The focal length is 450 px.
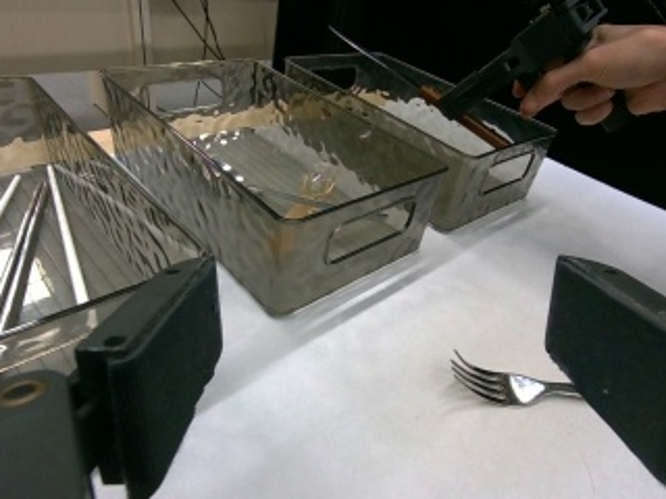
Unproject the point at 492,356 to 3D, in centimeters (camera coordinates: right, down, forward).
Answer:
(10.4, 7.0, 29.0)

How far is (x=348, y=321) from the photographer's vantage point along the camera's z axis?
0.977ft

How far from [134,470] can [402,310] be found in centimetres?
25.6

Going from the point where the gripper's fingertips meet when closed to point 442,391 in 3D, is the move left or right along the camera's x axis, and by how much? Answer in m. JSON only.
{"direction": "right", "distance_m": 0.050}

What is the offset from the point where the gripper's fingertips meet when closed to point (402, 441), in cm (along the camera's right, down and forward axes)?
(2.3, 9.3, 12.1)

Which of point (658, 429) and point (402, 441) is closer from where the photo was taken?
point (658, 429)

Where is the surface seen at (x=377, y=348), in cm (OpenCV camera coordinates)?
(2.8, 6.2, 28.2)

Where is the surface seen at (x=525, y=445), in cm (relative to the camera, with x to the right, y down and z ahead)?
(10.5, 10.7, 24.1)

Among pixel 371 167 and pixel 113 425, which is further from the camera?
pixel 371 167

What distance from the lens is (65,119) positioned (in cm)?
30.6

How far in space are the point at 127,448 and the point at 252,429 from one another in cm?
17.1

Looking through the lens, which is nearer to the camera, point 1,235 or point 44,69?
point 1,235

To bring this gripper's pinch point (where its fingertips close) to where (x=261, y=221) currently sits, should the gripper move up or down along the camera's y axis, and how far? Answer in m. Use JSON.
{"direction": "up", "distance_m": 0.023}

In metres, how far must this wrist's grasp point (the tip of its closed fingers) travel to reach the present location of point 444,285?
0.24

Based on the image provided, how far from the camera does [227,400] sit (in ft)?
0.78

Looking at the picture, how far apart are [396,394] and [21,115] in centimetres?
34.7

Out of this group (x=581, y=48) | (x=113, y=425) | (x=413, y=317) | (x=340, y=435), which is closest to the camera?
(x=113, y=425)

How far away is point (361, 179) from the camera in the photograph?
0.40 metres

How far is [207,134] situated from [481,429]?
1.260 ft

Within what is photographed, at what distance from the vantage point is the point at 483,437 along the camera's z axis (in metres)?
0.24

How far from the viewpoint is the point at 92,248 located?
1.029 feet

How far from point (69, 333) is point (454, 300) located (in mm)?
245

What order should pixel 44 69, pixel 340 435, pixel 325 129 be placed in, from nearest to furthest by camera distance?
pixel 340 435
pixel 325 129
pixel 44 69

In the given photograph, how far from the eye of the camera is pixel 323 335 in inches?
11.18

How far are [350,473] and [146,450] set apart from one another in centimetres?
17.1

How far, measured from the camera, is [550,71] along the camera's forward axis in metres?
0.34

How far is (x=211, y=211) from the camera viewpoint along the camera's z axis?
30.4 centimetres
